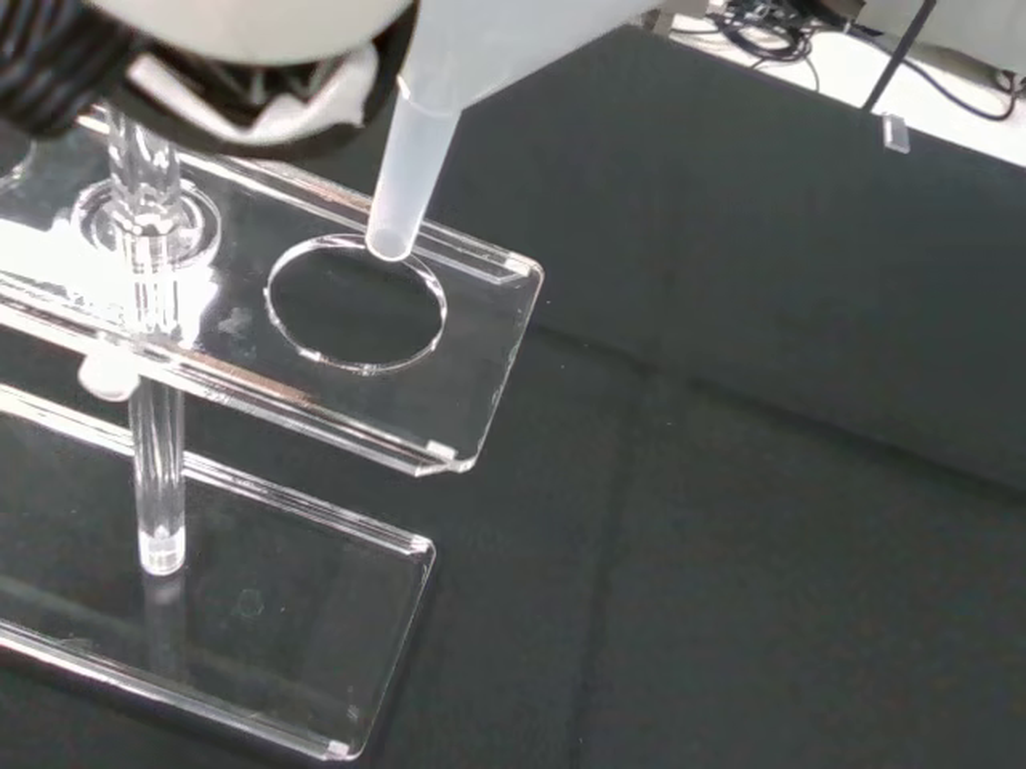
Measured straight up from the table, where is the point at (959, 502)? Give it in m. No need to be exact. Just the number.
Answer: 0.00
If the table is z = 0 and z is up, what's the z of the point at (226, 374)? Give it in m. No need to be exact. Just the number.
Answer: 0.18
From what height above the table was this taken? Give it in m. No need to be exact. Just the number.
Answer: 0.37
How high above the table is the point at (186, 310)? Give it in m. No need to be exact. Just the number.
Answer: 0.18
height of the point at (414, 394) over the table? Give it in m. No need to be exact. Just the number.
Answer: 0.19
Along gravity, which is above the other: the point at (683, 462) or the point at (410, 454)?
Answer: point at (410, 454)
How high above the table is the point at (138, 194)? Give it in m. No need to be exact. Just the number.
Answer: 0.20
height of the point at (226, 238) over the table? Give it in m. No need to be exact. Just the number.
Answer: 0.19
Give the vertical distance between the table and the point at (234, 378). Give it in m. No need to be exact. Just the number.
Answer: 0.18
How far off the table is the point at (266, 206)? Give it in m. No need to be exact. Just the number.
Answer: 0.19
